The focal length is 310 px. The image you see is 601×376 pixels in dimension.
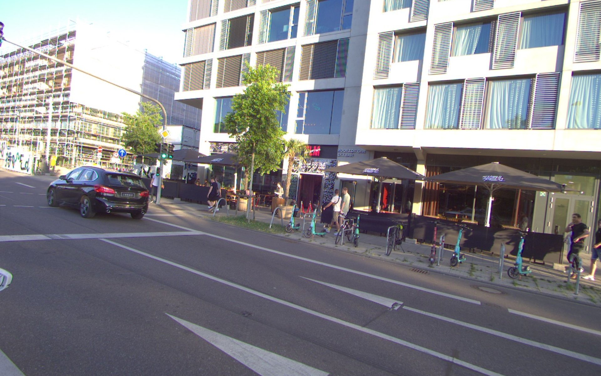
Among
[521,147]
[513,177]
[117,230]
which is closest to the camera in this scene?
[117,230]

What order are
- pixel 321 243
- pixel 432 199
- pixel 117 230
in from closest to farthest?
pixel 117 230
pixel 321 243
pixel 432 199

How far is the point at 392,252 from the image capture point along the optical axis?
1032 cm

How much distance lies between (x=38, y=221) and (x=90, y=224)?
1131 millimetres

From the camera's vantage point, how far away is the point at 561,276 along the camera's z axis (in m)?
9.29

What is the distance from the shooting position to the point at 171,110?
6007 centimetres

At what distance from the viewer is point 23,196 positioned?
1330 centimetres

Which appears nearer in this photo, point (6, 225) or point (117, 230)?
point (6, 225)

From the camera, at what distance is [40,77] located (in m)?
56.1

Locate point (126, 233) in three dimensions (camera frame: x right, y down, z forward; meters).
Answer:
(-4.57, 0.94, 8.07)

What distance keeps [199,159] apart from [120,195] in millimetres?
11088

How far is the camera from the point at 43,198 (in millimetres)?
13391

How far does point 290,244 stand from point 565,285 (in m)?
7.62

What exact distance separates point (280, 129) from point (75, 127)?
4672 centimetres

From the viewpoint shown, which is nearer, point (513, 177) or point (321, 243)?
point (321, 243)

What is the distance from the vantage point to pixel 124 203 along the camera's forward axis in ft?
30.8

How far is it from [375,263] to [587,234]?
19.8 feet

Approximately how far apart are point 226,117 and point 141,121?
51.3 ft

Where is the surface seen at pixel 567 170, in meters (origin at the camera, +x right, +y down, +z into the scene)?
(12.68, -1.17, 14.72)

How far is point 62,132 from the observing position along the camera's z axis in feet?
152

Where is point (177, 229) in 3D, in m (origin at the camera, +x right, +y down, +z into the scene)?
(-4.05, 1.03, 10.03)

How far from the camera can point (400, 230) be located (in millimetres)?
10631

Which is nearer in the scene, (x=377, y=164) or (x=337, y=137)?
(x=377, y=164)
